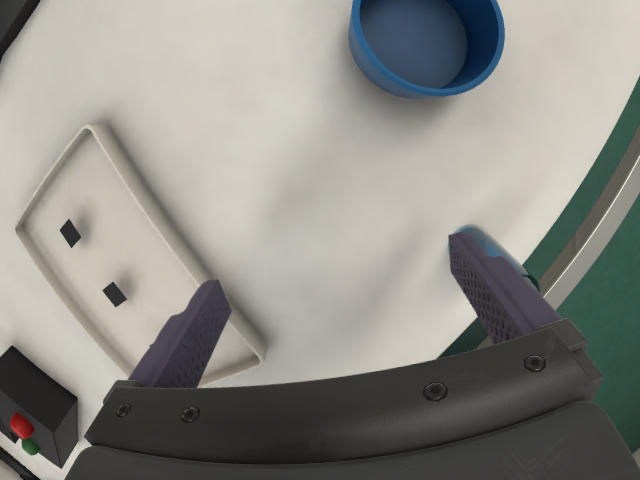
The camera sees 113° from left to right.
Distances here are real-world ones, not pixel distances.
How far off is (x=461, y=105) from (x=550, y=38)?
0.090 meters

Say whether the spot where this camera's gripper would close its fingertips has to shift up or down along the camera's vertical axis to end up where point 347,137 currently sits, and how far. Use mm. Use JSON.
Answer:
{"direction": "up", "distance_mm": 79}

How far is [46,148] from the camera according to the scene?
19.5 centimetres

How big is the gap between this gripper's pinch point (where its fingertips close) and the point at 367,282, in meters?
0.080

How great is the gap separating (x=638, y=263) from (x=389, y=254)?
5.509ft

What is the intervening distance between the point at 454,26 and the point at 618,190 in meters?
0.171

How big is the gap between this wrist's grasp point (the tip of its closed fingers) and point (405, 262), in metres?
0.085

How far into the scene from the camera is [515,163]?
0.187m

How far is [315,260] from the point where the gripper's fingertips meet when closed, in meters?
0.070

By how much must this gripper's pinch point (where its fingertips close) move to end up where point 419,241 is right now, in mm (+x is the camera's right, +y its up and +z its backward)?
(61, 16, -60)

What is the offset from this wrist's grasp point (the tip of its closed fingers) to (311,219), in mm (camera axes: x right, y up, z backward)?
(-12, 30, -58)

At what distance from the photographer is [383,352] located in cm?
25.1

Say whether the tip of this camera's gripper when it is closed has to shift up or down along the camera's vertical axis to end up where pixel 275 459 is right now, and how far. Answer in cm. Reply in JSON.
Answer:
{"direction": "down", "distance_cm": 2.1}

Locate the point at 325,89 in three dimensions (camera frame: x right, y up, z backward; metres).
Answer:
(0.003, 0.089, -0.178)

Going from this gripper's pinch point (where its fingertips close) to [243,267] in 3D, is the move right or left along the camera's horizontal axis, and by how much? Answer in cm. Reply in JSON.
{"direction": "left", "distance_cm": 6.1}

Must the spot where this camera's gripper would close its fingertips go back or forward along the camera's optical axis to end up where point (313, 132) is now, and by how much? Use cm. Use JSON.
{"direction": "forward", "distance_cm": 3.7}

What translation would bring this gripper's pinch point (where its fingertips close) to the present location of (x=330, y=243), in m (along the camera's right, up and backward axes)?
(0.001, 0.015, -0.064)

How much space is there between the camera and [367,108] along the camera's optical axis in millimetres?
181

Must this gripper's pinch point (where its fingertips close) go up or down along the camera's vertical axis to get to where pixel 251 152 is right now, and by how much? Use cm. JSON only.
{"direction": "up", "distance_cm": 7.2}

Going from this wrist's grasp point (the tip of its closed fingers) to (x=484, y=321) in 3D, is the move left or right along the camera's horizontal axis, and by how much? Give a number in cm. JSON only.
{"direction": "right", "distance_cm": 5.4}
